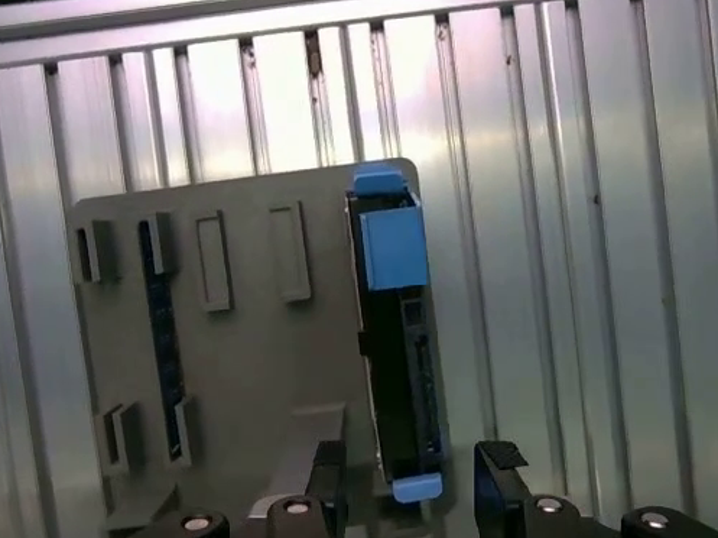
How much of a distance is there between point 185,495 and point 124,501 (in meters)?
0.04

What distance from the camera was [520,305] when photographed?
353 mm

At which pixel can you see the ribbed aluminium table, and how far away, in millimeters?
(668, 253), 351 millimeters

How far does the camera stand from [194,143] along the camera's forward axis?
35.1cm

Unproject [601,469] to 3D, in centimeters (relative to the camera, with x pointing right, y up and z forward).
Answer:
(15.3, -12.6, 35.9)

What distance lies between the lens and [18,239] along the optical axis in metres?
0.35

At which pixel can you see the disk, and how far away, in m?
(395, 353), 0.197 m

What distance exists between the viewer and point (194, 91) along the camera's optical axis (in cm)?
34.7

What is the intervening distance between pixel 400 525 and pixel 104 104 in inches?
11.86

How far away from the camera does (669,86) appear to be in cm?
34.2

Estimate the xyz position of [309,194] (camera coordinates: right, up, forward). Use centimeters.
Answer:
(-2.9, 4.4, 34.0)

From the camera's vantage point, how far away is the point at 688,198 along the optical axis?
0.35 m

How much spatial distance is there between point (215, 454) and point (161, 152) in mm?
187

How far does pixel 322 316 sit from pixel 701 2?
0.30 m

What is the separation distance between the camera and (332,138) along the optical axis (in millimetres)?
347

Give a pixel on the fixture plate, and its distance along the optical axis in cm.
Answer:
[252,368], 34.9 cm

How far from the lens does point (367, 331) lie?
19.7cm
